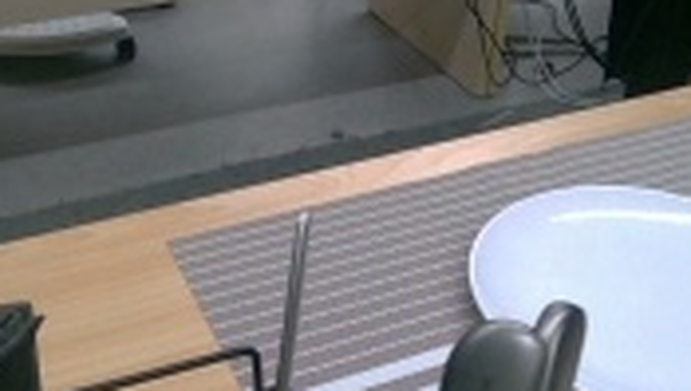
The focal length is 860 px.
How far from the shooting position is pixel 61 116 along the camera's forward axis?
1.86 m

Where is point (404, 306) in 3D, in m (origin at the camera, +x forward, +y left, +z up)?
(0.482, -0.033, -0.063)

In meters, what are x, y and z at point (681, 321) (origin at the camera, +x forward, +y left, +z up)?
(0.472, -0.185, -0.070)

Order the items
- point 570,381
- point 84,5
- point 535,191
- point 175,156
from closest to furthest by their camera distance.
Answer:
point 570,381 → point 535,191 → point 84,5 → point 175,156

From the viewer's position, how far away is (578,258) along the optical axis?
51.7 cm

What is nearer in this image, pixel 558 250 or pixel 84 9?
pixel 558 250

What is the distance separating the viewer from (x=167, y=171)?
168.7 cm

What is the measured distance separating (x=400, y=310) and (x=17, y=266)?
22.8cm

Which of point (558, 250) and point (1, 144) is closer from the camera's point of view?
point (558, 250)

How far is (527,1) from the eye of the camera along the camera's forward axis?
6.891 ft

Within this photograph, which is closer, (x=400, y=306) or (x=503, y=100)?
(x=400, y=306)

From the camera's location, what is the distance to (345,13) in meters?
2.38

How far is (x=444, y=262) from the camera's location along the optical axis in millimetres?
516

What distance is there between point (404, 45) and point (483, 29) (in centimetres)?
35.8

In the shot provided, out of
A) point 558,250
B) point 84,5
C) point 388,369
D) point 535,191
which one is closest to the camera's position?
point 388,369

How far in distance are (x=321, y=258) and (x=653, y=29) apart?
1.35 meters

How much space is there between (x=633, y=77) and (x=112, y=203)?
1.05 m

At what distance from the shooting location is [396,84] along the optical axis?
203.1 centimetres

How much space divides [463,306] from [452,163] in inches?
6.04

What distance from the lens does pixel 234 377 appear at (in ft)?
1.42

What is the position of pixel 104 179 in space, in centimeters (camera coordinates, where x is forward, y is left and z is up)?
(166.2, 46.8, 2.8)

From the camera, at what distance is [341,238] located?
534 mm

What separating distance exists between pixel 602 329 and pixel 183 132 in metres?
1.46
